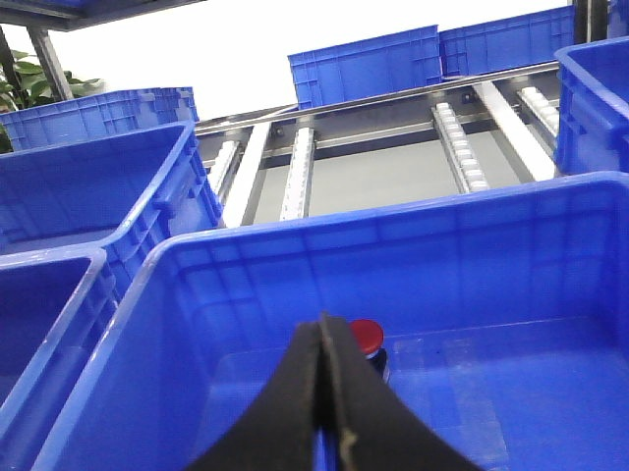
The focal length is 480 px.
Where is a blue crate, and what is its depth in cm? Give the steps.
Location: (400, 61)
Edge pixels: (293, 82), (438, 53)
Size in pixels = sqrt((438 - 293)^2 + (82 - 53)^2) = 148 px
True size: about 42.7 cm
Distance = focal length * true size / size in pixels = 480 * 42.7 / 148 = 138.5 cm
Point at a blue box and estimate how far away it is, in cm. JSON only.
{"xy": [518, 41], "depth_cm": 169.5}
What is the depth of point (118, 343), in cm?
37.0
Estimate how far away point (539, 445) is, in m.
0.400
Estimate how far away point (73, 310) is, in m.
0.411
